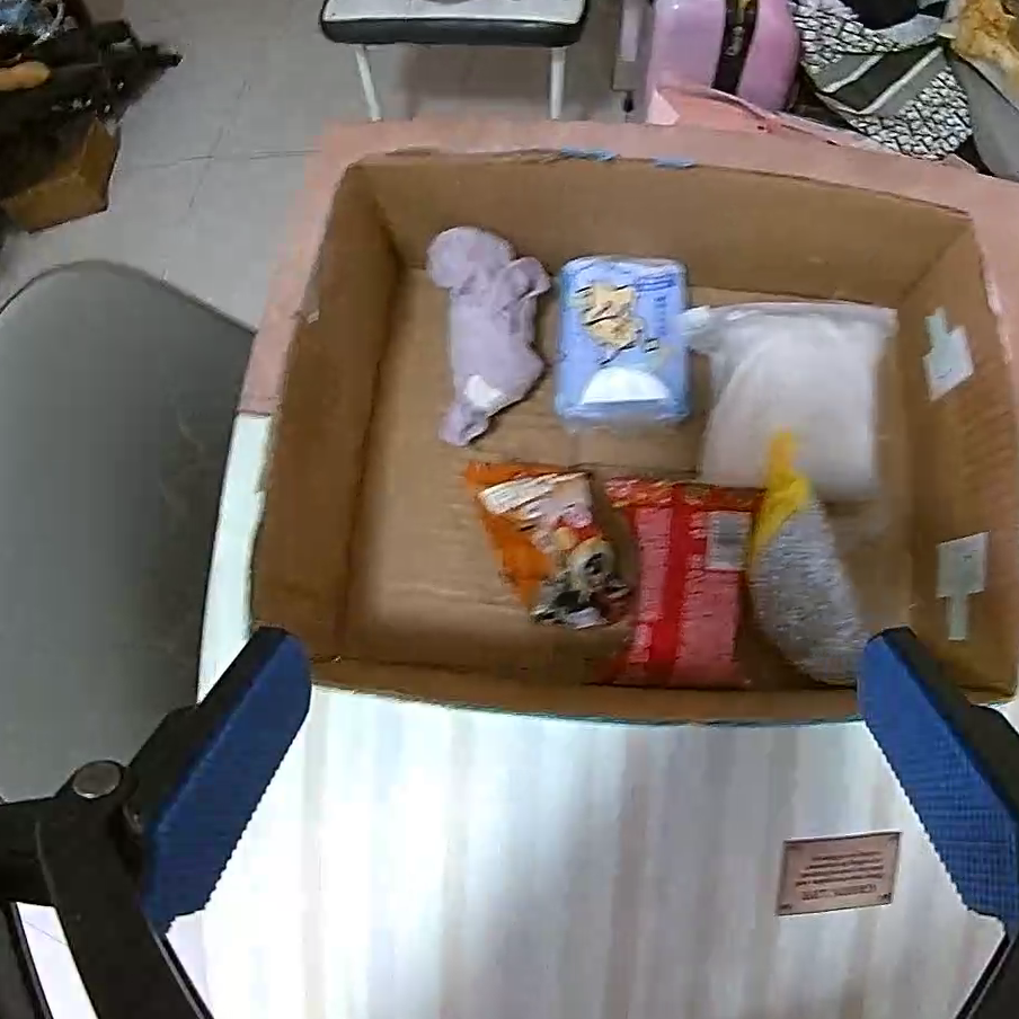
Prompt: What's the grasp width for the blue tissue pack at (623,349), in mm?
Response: 72 mm.

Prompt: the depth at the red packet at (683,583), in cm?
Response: 32.7 cm.

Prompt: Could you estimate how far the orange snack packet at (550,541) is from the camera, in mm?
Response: 328 mm.

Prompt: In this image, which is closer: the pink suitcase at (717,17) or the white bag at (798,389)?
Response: The white bag.

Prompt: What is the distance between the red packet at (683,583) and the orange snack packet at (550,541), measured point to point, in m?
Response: 0.067 m.

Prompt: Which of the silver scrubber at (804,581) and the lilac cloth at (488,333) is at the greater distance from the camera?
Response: The lilac cloth.

